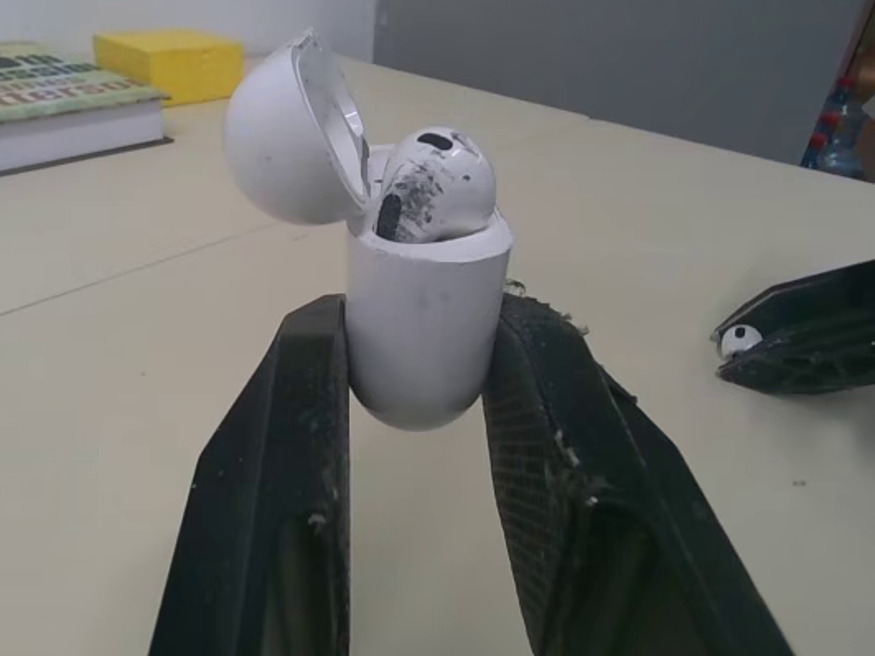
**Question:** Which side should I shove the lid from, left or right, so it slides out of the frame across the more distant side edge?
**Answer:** Left.

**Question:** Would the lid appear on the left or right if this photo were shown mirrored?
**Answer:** Right.

